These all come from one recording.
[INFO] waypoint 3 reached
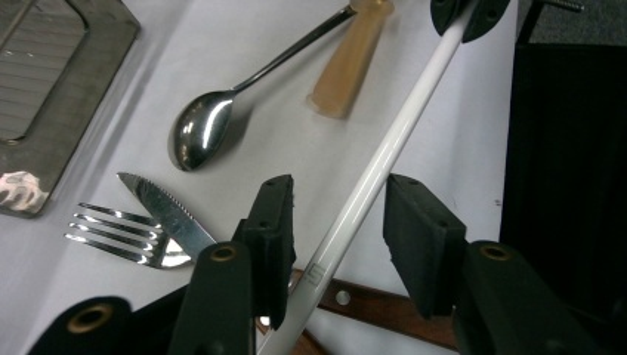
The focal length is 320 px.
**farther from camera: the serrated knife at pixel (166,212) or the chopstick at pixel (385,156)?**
The serrated knife

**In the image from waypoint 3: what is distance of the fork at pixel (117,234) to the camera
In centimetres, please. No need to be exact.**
Approx. 17 cm

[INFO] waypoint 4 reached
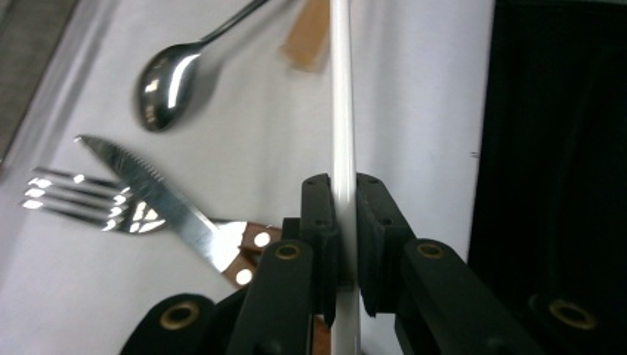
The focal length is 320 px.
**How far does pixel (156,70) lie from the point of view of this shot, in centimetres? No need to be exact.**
Approx. 17 cm

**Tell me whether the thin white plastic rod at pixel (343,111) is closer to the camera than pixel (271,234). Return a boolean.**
True

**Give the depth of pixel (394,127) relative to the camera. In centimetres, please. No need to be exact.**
Approx. 16 cm

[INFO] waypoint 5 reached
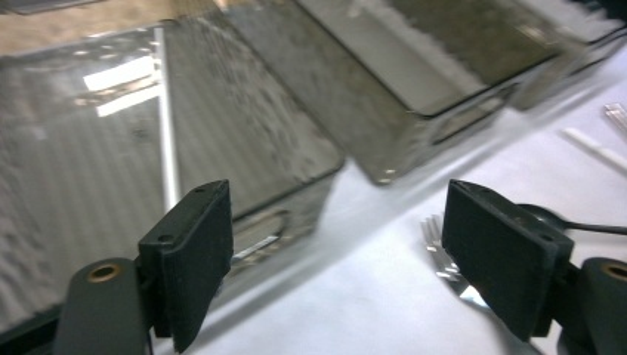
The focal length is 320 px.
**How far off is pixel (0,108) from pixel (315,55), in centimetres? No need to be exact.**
Approx. 23 cm

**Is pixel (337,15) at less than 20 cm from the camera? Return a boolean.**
False

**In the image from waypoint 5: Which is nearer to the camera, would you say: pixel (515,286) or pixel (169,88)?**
Pixel (515,286)

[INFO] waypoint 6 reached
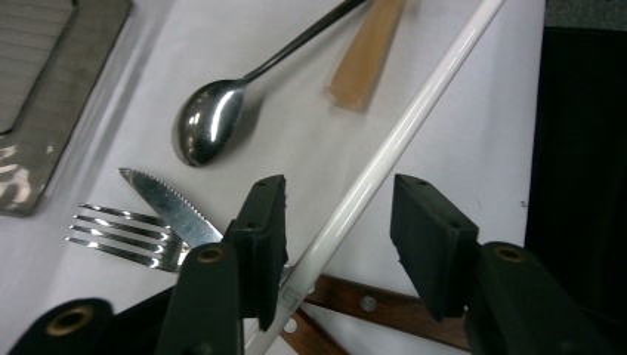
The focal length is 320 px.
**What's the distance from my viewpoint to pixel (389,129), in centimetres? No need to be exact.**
Approx. 17 cm

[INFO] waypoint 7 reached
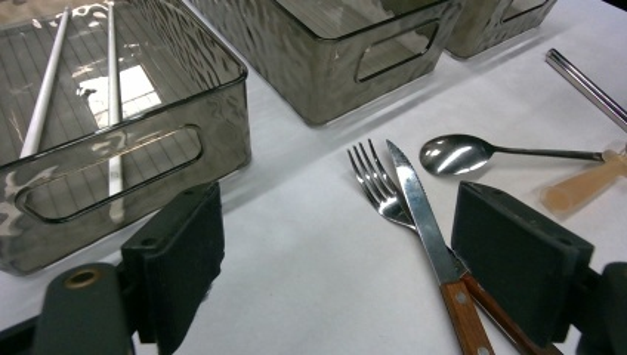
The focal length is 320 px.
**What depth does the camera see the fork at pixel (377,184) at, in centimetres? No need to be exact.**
Approx. 22 cm

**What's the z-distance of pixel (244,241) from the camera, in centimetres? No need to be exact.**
Approx. 20 cm

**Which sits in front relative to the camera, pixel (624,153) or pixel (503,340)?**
Pixel (503,340)

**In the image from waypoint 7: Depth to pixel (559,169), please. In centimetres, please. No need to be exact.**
Approx. 25 cm

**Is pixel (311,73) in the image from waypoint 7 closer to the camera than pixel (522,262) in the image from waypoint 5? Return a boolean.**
False

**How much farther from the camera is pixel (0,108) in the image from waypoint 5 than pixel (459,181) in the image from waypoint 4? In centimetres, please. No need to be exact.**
8 cm

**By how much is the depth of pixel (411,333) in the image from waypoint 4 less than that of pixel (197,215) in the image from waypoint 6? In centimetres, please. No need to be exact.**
9 cm

